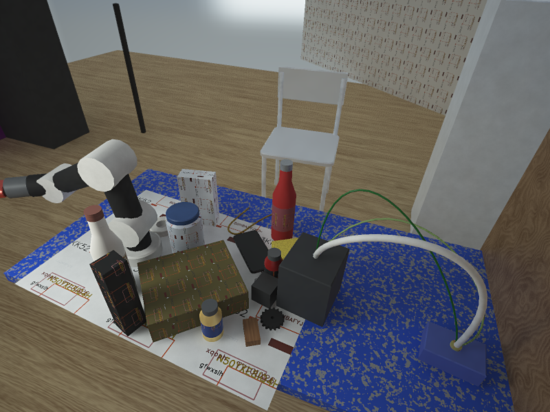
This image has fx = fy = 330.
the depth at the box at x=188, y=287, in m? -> About 0.679 meters.
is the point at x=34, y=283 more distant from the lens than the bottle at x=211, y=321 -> Yes.
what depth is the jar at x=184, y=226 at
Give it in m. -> About 0.747 meters.
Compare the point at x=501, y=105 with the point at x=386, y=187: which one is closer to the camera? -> The point at x=501, y=105.
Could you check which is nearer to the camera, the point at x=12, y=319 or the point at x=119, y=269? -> The point at x=119, y=269.
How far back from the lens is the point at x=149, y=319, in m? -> About 0.615 meters.
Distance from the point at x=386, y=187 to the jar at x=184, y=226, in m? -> About 2.071 meters.
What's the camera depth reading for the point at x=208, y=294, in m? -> About 0.667 meters.
